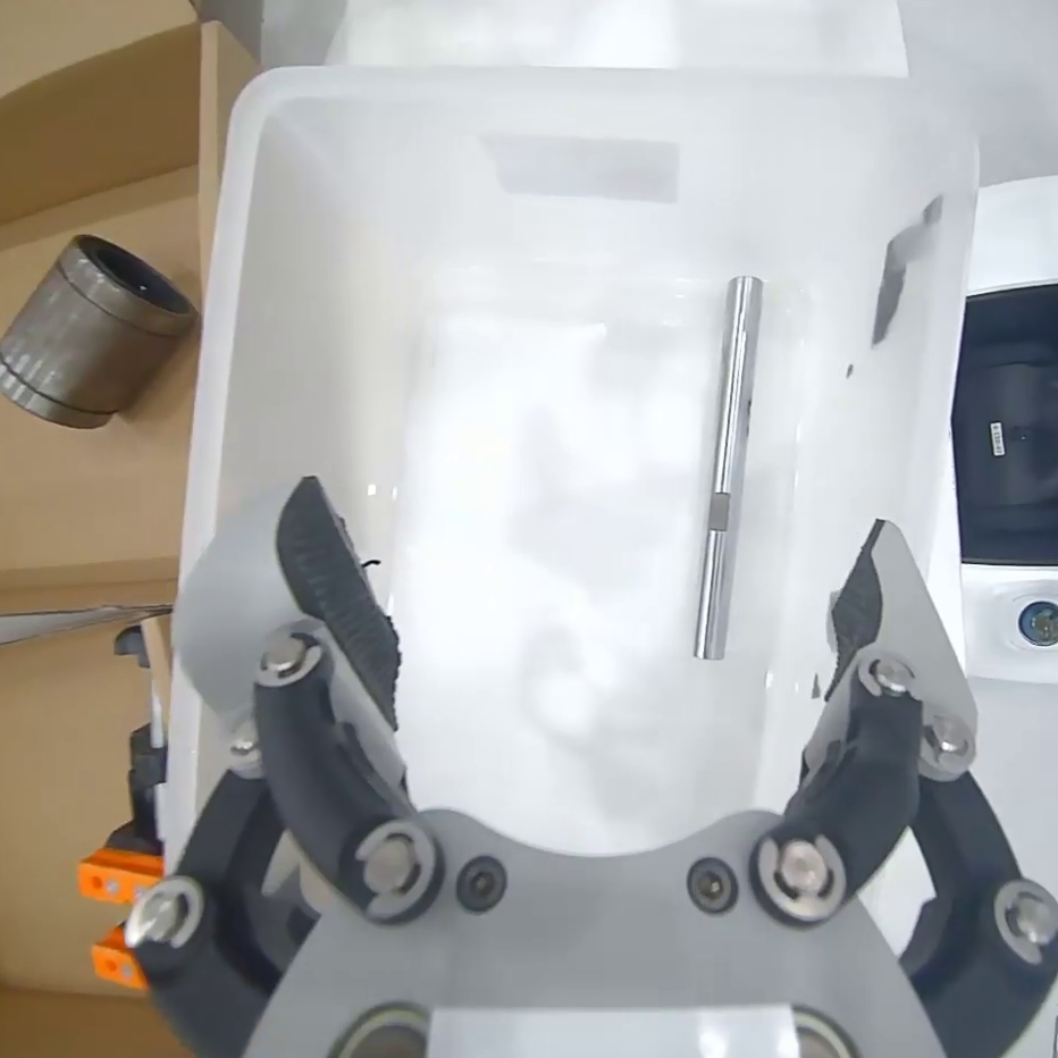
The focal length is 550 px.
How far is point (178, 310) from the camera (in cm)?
24.5
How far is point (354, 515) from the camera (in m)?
0.226
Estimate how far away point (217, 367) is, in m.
0.151
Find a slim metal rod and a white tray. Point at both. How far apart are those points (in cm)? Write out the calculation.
Slim metal rod: pixel (729, 468), depth ≈ 22.4 cm
White tray: pixel (237, 377), depth ≈ 15.4 cm
Offset across the image ≈ 16.0 cm
Depth offset = 22.4 - 15.4 = 7.0 cm
Straight-line distance = √(offset across the image² + depth offset²) = √(16.0² + 7.0²) = 17.5 cm
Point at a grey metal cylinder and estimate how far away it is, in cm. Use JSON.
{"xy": [89, 334], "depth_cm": 21.3}
